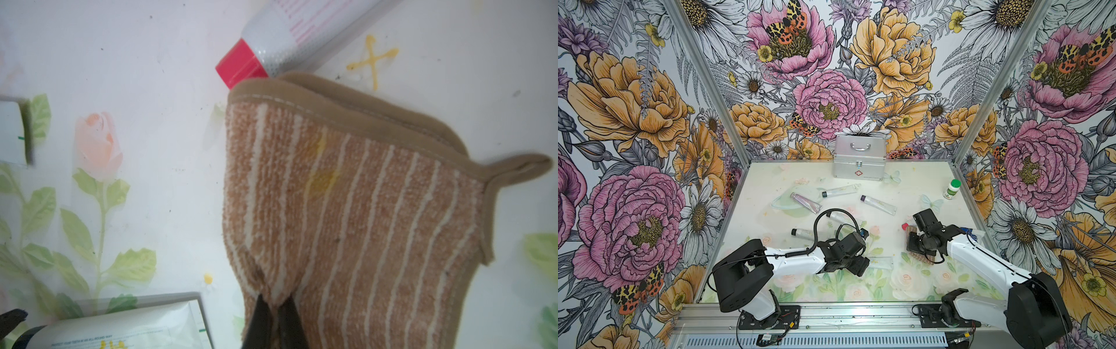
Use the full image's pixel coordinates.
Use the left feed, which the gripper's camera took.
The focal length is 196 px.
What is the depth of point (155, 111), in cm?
14.1
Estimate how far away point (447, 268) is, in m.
0.12
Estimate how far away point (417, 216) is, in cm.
10.9
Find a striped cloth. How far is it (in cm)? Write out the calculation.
Pixel: (362, 212)
Edge pixels: (223, 209), (493, 217)
Span in the image = sqrt((493 - 223)**2 + (217 - 209)**2) = 270 px
True span ~ 15.0 cm
Distance = focal length * true span / span in the image = 196 * 15.0 / 270 = 10.9 cm
